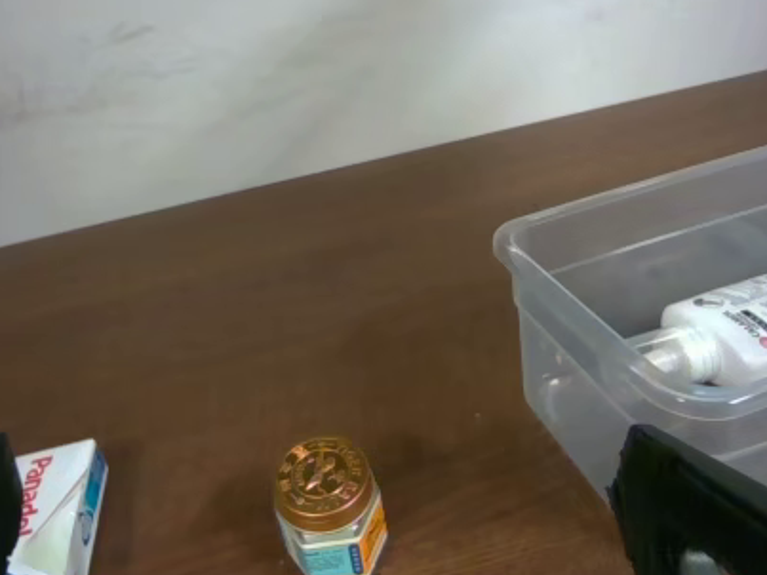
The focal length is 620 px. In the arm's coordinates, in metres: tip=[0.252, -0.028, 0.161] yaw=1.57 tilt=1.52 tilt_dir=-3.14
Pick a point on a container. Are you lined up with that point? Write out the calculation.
Container: at (328, 492)
Spot straight below the gripper: below the picture
Gap right in the picture ~ -0.017 m
Gap up in the picture ~ 0.094 m
Picture right, in the arm's axes = (cos(yaw), sin(yaw)) = (cos(1.57), sin(1.57)) = (0.001, 1.000)
Picture up, in the arm's axes = (-sin(yaw), cos(yaw)) = (-1.000, 0.001)
Move = gap right * picture right + gap up * picture up = -0.017 * (0.001, 1.000) + 0.094 * (-1.000, 0.001) = (-0.094, -0.017) m
New position = tip + move = (0.252, -0.028) + (-0.094, -0.017) = (0.158, -0.045) m
Distance to move = sqrt((-0.094)**2 + (-0.017)**2) = 0.096 m
Lined up (within 0.02 m)? 0.096 >= 0.02, so no
